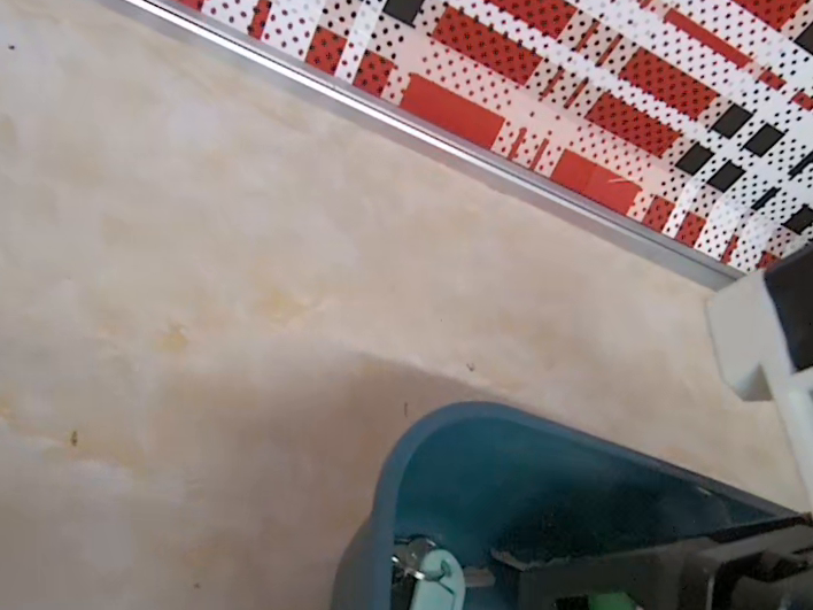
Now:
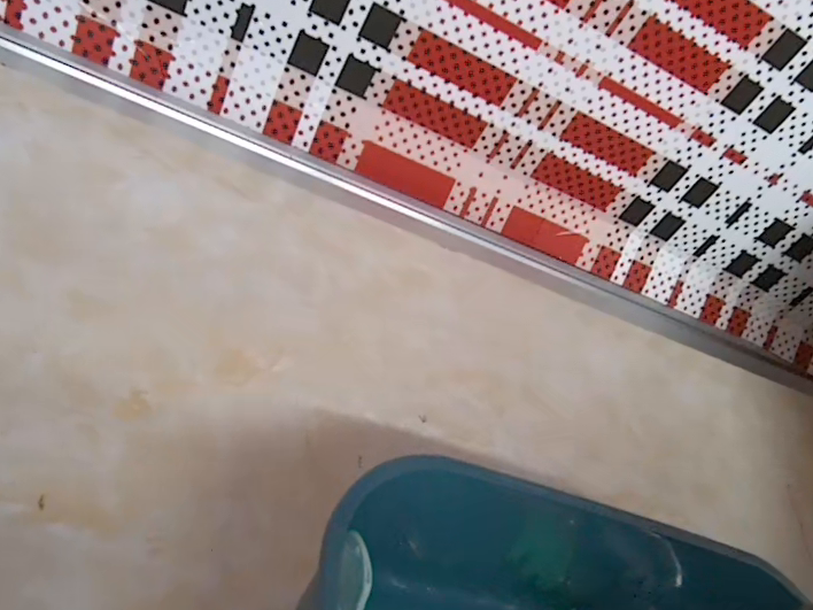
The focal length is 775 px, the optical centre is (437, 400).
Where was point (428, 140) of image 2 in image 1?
[478, 75]
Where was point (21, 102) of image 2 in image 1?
[54, 15]
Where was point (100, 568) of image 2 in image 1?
[135, 509]
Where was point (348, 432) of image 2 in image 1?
[393, 378]
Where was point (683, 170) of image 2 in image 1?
[748, 115]
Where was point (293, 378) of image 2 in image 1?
[336, 319]
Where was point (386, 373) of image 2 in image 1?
[433, 318]
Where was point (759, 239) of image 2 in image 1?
out of view
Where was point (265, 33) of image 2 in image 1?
out of view
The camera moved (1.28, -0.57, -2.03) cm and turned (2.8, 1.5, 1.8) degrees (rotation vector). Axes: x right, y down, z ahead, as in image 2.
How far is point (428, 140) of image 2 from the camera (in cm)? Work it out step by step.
Same point in image 1: (478, 75)
Lens distortion: small, but non-square pixels can throw off triangulation
Depth: about 51.0 cm
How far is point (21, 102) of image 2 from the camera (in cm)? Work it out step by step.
Same point in image 1: (54, 15)
Lens distortion: small, but non-square pixels can throw off triangulation
Depth: about 36.2 cm
